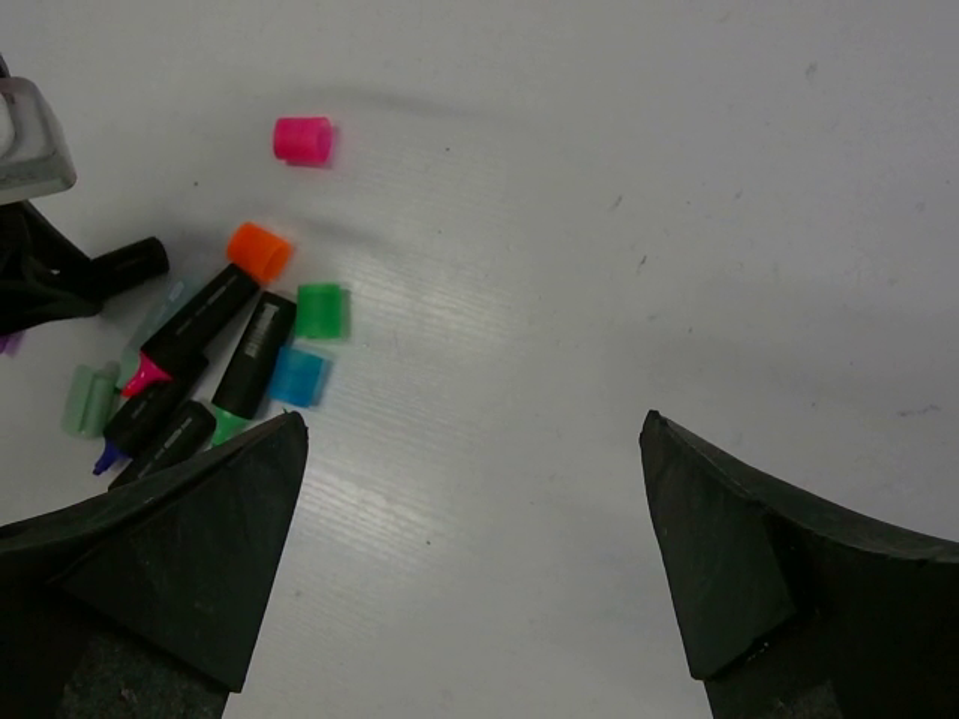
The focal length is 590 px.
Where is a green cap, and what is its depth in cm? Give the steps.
Pixel: (321, 303)
Edges: (322, 285), (322, 337)
Size in the image = 337 − 285 = 52 px
Real size ≈ 3.0 cm
Distance = focal length × real size / size in the image = 590 × 3.0 / 52 = 34.0 cm
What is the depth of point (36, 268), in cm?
30.4
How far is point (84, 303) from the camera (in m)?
0.35
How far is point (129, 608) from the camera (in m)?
0.08
